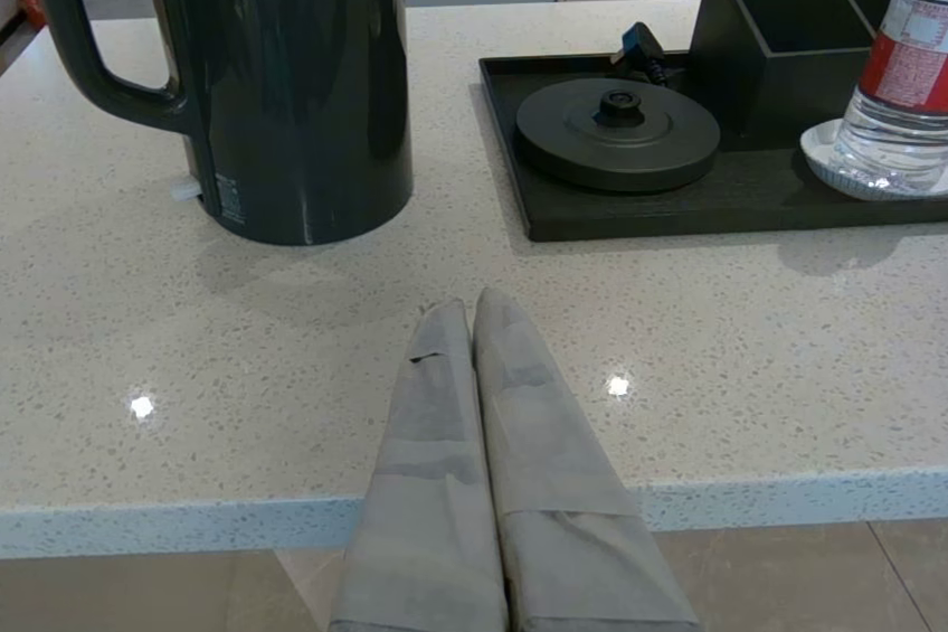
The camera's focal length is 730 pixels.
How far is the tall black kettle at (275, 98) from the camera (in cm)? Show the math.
True span ≈ 17.8 cm
Edge pixels: (86, 98), (408, 98)
Apparent span = 408 - 86 = 322 px
Depth = focal length * true span / apparent span = 730 * 17.8 / 322 = 40.4 cm
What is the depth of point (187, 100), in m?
0.406
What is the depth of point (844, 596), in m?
1.174
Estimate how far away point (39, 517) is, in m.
0.321
